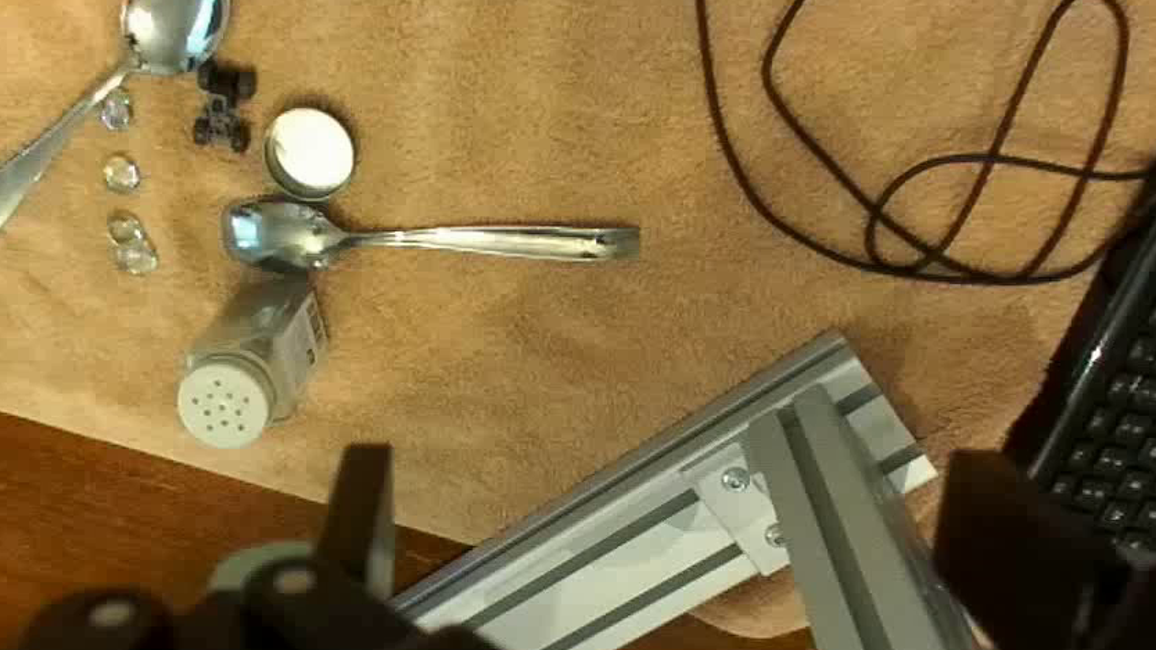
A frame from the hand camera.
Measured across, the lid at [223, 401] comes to 4.0 cm.
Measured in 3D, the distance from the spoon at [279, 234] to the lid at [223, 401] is 10.7 cm.
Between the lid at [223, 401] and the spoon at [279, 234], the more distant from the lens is the spoon.
